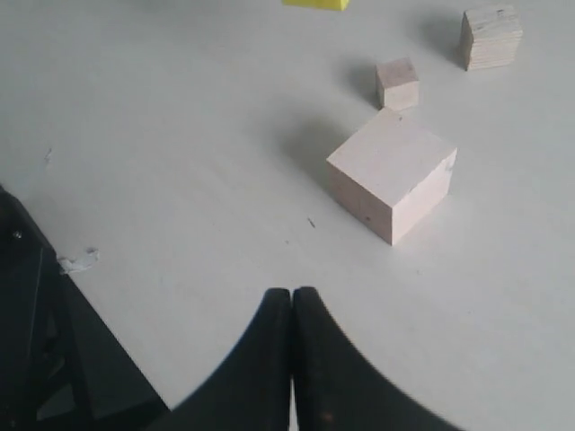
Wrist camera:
distant one of the small white scrap at column 76, row 260, the spot at pixel column 518, row 350 ... The small white scrap at column 76, row 260.
the spot at pixel column 370, row 114 to the small white scrap at column 76, row 260 dist ... 371 mm.
estimated depth of the spot at pixel column 556, row 176 ... 433 mm.
closer: the spot at pixel column 188, row 409 or the spot at pixel column 84, row 274 ... The spot at pixel column 188, row 409.
camera range to the spot at pixel column 32, row 262 ... 481 mm.
the spot at pixel column 518, row 350 to the spot at pixel column 32, row 262 dist ... 479 mm.
